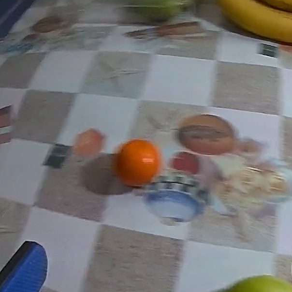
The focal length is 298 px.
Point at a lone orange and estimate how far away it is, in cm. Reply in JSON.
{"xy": [137, 161], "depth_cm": 21.1}
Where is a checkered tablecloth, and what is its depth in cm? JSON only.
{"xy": [123, 252], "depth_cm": 20.7}
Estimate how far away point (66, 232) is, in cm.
21.8
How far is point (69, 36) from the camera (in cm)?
34.0
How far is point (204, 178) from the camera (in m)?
0.230
